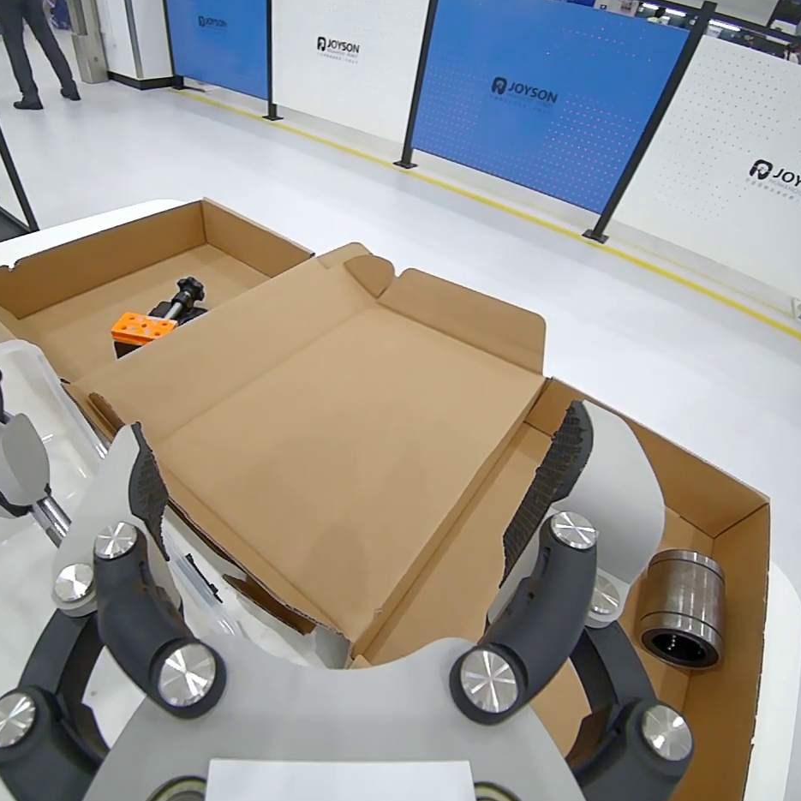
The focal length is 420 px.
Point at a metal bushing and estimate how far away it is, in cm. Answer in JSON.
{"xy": [684, 608], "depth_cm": 27.3}
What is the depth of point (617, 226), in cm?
232.7
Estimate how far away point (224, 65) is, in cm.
336.9
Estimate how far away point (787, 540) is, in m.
1.169
